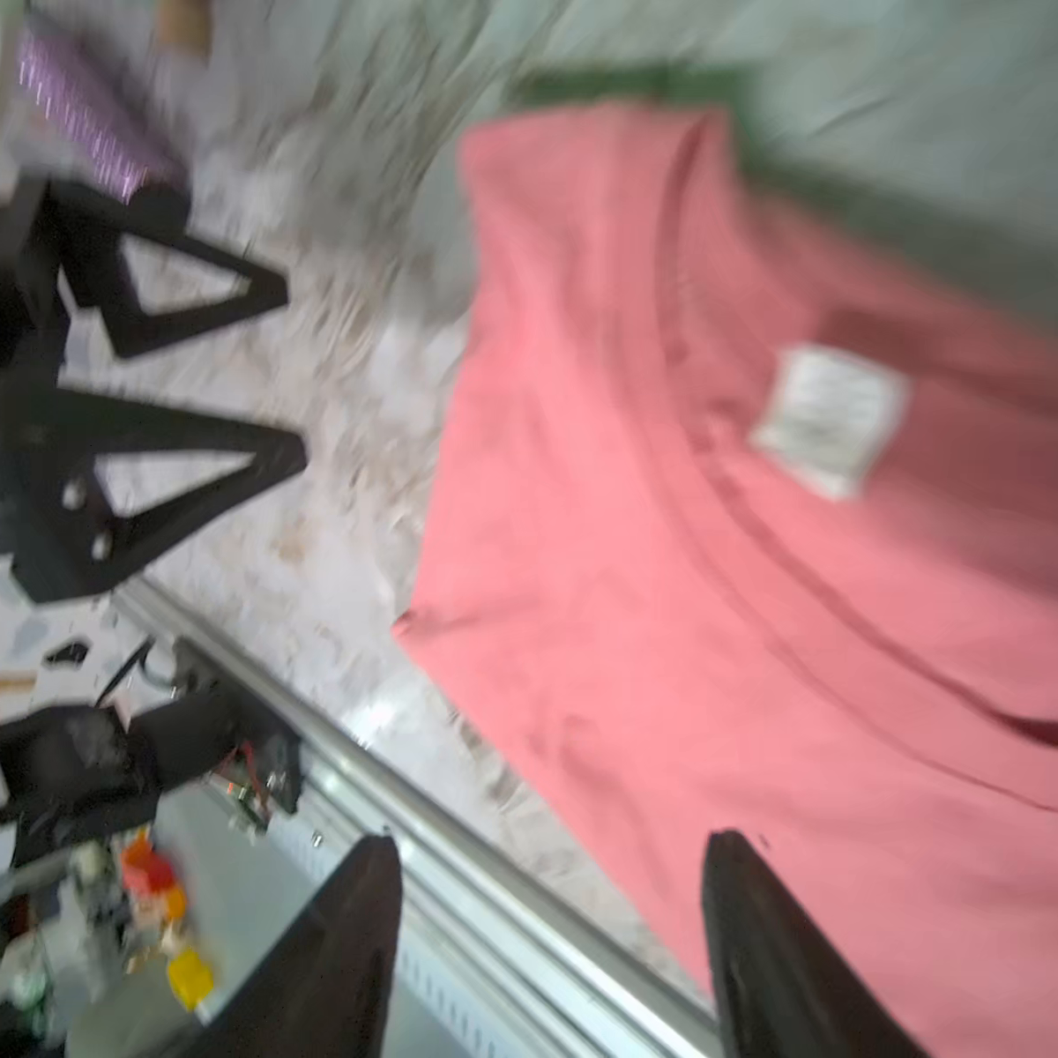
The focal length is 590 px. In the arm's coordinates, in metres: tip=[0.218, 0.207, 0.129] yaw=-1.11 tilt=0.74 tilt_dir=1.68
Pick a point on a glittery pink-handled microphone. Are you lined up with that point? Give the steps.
Glittery pink-handled microphone: pixel (139, 174)
Spot straight below the gripper: (773, 663)
Gap right in the image ≈ -0.389 m
Gap up in the image ≈ 0.179 m
Image right, in the arm's axes = (cos(yaw), sin(yaw)) = (cos(-1.11), sin(-1.11)) = (0.445, -0.896)
Image up, in the arm's axes = (-sin(yaw), cos(yaw)) = (0.896, 0.445)
Move = gap right × image right + gap up × image up = -0.389 × (0.445, -0.896) + 0.179 × (0.896, 0.445) = (-0.013, 0.428) m
Goal = tip + move = (0.218, 0.207) + (-0.013, 0.428) = (0.205, 0.635) m
Distance to move = √((-0.013)² + 0.428²) = 0.428 m
Lined up (within 0.02 m)? 0.428 ≥ 0.02, so no
